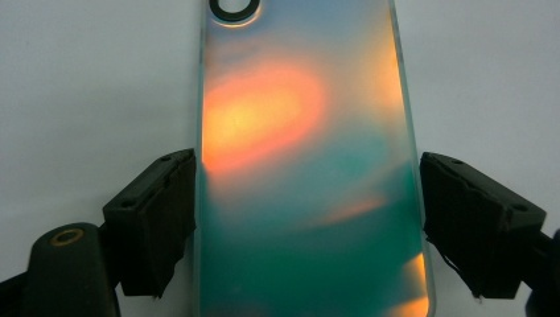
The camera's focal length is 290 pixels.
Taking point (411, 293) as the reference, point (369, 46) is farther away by 2.2 centimeters.
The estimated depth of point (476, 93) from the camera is 11.4 centimeters.
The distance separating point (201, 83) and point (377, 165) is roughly 6.1 centimeters.
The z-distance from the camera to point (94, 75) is 11.2 centimeters.
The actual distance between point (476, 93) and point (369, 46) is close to 5.0 centimeters.
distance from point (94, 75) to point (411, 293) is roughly 13.4 centimeters
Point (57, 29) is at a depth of 11.7 centimeters.
